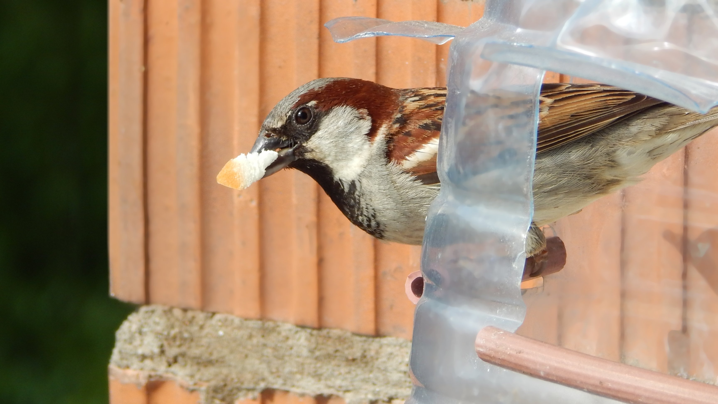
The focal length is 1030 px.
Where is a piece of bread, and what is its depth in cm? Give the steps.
Location: (245, 169)
Endpoints: (217, 182), (277, 154)
Size in the image = sqrt((277 - 217)^2 + (182 - 154)^2) = 66 px
Real size ≈ 1.6 cm
Depth = focal length * real size / size in the image = 1030 * 1.6 / 66 = 25.0 cm
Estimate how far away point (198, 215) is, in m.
0.300
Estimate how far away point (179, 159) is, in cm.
29.9
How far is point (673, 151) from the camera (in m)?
0.248
